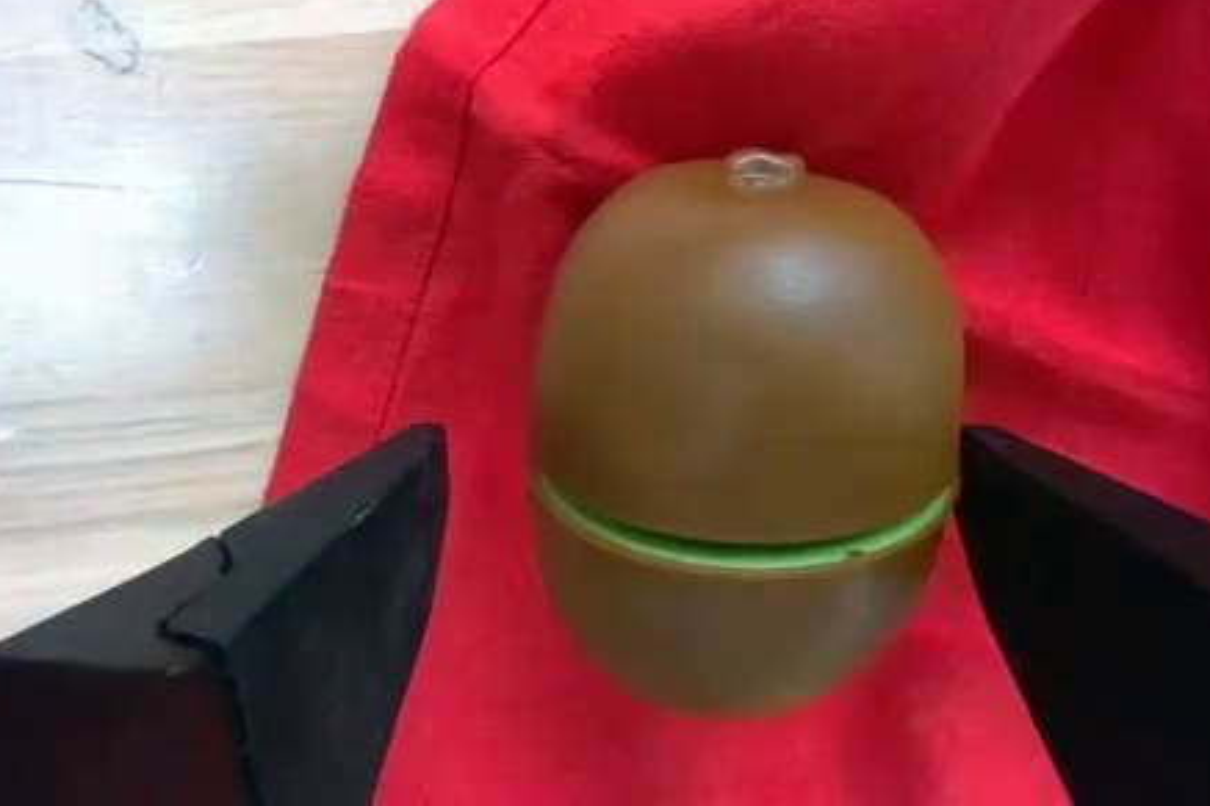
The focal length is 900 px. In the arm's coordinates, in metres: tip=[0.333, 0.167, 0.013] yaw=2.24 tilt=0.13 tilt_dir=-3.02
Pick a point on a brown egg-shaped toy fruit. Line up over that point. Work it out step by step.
Brown egg-shaped toy fruit: at (751, 344)
Going straight down, the gripper lands at: (719, 471)
Gap right in the picture ~ 0.000 m
Gap up in the picture ~ 0.021 m
Picture right, in the arm's axes = (cos(yaw), sin(yaw)) = (cos(2.24), sin(2.24)) = (-0.620, 0.784)
Picture up, in the arm's axes = (-sin(yaw), cos(yaw)) = (-0.784, -0.620)
Move = gap right * picture right + gap up * picture up = 0.000 * (-0.620, 0.784) + 0.021 * (-0.784, -0.620) = (-0.016, -0.013) m
New position = tip + move = (0.333, 0.167) + (-0.016, -0.013) = (0.317, 0.154) m
Length of the move = sqrt((-0.016)**2 + (-0.013)**2) = 0.021 m
Lined up already (within 0.02 m)? 0.021 >= 0.02, so no
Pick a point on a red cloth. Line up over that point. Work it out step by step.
Red cloth: at (1125, 29)
Going straight down, the gripper lands at: (719, 471)
Gap right in the picture ~ 0.053 m
Gap up in the picture ~ 0.052 m
Picture right, in the arm's axes = (cos(yaw), sin(yaw)) = (cos(2.24), sin(2.24)) = (-0.620, 0.784)
Picture up, in the arm's axes = (-sin(yaw), cos(yaw)) = (-0.784, -0.620)
Move = gap right * picture right + gap up * picture up = 0.053 * (-0.620, 0.784) + 0.052 * (-0.784, -0.620) = (-0.074, 0.009) m
New position = tip + move = (0.333, 0.167) + (-0.074, 0.009) = (0.259, 0.176) m
Length of the move = sqrt((-0.074)**2 + 0.009**2) = 0.075 m
Lined up already (within 0.02 m)? 0.075 >= 0.02, so no
